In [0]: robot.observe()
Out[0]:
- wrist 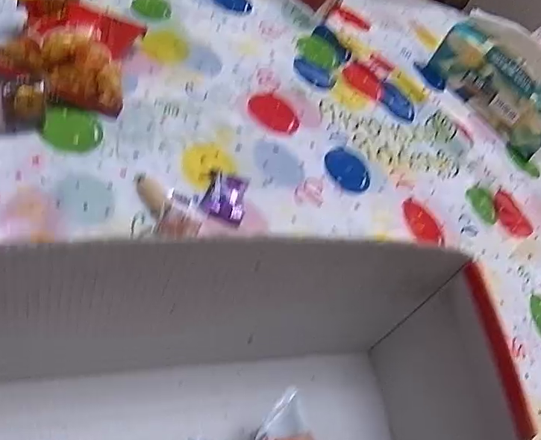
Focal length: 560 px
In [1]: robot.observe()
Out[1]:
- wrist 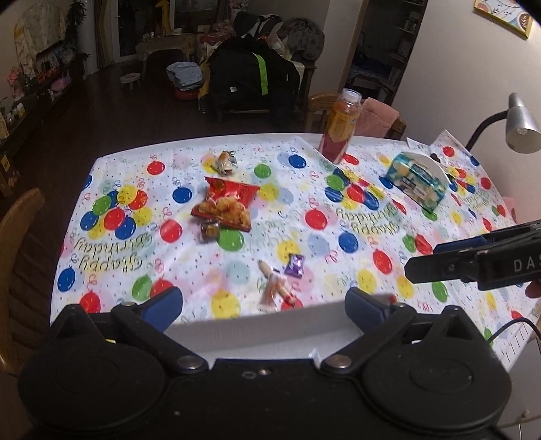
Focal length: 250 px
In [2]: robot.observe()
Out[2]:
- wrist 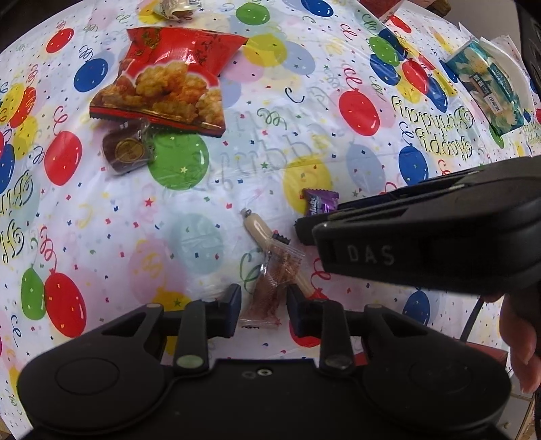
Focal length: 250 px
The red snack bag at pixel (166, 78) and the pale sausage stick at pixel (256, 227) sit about 4.6 in from each other.
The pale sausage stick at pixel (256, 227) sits 6.7 in from the camera.
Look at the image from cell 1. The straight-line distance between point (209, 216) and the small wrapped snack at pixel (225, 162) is 5.5 in.
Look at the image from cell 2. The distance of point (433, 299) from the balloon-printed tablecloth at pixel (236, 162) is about 8.7 in.
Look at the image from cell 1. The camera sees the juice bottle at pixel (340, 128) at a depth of 20.4 in.
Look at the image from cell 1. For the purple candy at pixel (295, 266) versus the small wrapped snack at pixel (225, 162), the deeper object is the small wrapped snack.
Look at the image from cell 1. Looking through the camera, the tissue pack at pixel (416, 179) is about 20.6 in away.
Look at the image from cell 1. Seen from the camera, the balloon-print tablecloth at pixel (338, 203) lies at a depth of 20.0 in.
